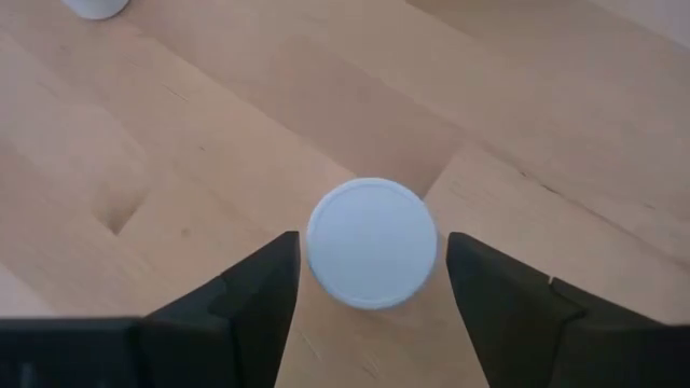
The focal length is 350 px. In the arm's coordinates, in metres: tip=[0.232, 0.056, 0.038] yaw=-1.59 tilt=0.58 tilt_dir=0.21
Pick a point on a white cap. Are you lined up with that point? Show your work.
White cap: at (372, 237)
Where the gripper would land: (377, 253)
Error right in the picture ≈ -0.002 m
Error up in the picture ≈ 0.005 m
Picture right, in the arm's axes = (cos(yaw), sin(yaw)) = (cos(-1.59), sin(-1.59)) = (-0.019, -1.000)
Picture up, in the arm's axes = (-sin(yaw), cos(yaw)) = (1.000, -0.019)
Move = error right × picture right + error up × picture up = -0.002 × (-0.019, -1.000) + 0.005 × (1.000, -0.019) = (0.005, 0.002) m
New position = tip + move = (0.232, 0.056) + (0.005, 0.002) = (0.237, 0.058) m
Distance to move = √(0.005² + 0.002²) = 0.005 m
Lined up (within 0.02 m)? 0.005 < 0.02, so yes
